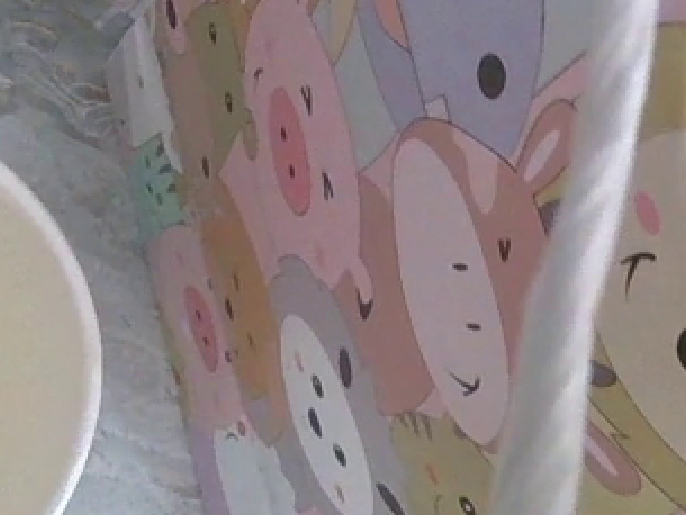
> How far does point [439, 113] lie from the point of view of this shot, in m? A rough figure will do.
0.14 m.
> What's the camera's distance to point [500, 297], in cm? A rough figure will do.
14 cm.
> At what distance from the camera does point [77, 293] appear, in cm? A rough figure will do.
15 cm.
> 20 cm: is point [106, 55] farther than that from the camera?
Yes.
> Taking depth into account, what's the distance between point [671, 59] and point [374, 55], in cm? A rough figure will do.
7 cm.
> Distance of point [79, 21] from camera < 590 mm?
Yes.
